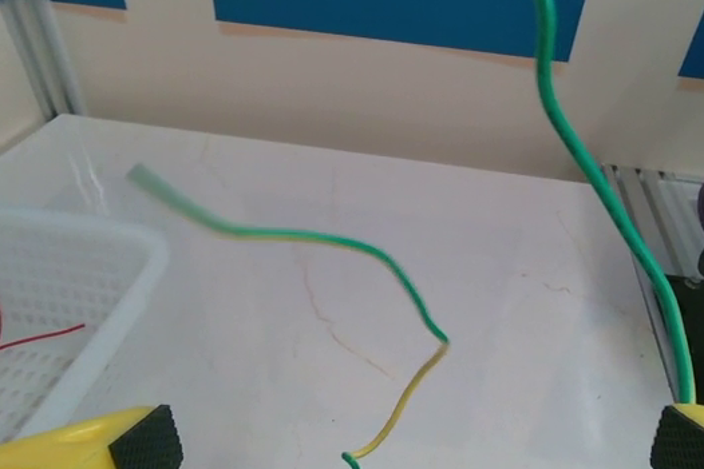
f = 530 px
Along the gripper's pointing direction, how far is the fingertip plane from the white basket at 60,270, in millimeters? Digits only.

249

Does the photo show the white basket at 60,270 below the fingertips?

no

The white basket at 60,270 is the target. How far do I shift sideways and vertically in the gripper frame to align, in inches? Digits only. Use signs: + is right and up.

(-9.7, -4.3)

